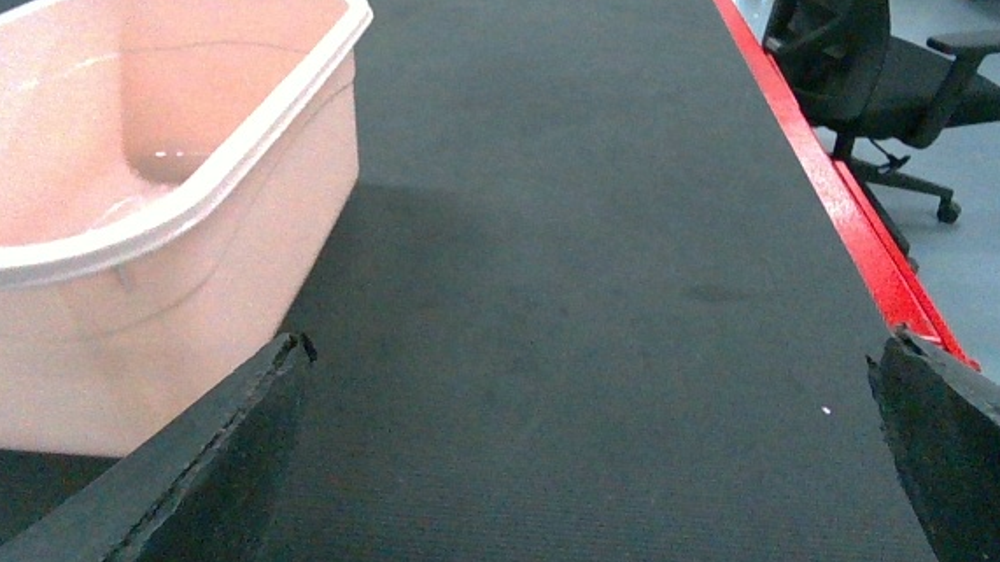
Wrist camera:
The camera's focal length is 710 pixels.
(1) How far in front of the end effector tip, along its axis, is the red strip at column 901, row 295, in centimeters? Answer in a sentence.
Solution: The red strip at column 901, row 295 lies ahead of the gripper tips, along the gripper axis, by 28.2 centimeters.
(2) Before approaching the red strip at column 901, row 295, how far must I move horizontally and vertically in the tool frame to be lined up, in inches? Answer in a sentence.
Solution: In the gripper's frame, pointing the fingers straight at the red strip at column 901, row 295 calls for a shift of 9.0 inches to the right and 8.2 inches down.
